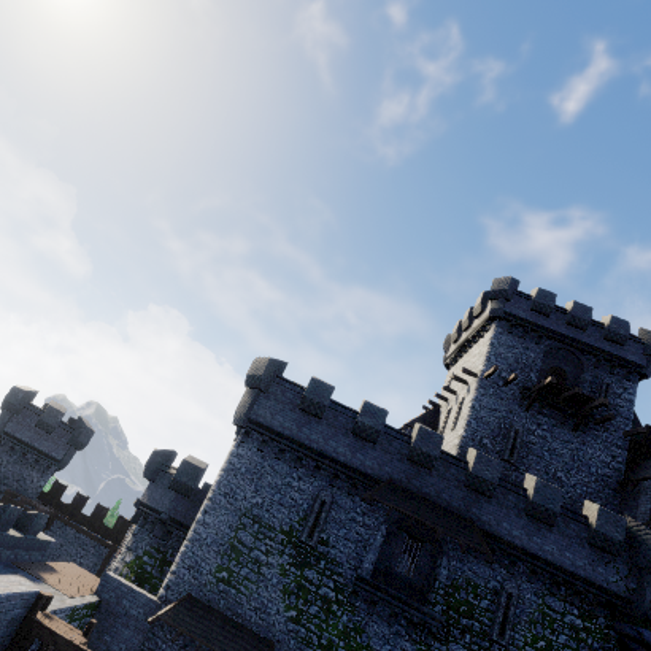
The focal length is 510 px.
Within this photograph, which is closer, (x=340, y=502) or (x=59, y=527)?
(x=340, y=502)

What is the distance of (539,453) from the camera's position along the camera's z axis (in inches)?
1343

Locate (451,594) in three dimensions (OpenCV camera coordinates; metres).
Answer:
(5.64, 12.46, 24.66)

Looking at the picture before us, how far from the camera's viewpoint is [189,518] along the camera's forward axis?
2830cm

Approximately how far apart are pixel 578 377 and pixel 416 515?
18.4 metres

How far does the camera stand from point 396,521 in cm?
2605

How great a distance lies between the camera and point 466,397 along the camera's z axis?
120 ft

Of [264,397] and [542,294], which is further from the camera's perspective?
[542,294]

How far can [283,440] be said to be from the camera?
26.2 meters

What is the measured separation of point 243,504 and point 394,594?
793cm

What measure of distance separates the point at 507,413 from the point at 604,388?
6843 mm

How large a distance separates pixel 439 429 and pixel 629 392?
12.5 metres

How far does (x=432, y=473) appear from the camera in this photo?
26532 millimetres

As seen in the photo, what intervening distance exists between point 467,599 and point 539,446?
12.8 meters

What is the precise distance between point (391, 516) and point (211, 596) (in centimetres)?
928

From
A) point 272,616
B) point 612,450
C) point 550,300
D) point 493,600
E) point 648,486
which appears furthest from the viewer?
point 550,300

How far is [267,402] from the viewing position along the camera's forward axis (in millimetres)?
26871

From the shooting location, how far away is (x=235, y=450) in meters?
26.1

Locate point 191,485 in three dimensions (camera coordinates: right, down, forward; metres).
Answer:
(-7.82, 9.20, 28.57)

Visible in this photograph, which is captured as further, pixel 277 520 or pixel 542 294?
pixel 542 294

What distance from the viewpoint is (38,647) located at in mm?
16494

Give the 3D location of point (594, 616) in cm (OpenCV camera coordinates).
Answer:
(1203, 1330, 2520)

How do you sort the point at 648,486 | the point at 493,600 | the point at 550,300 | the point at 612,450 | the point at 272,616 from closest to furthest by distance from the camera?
the point at 272,616 → the point at 493,600 → the point at 648,486 → the point at 612,450 → the point at 550,300
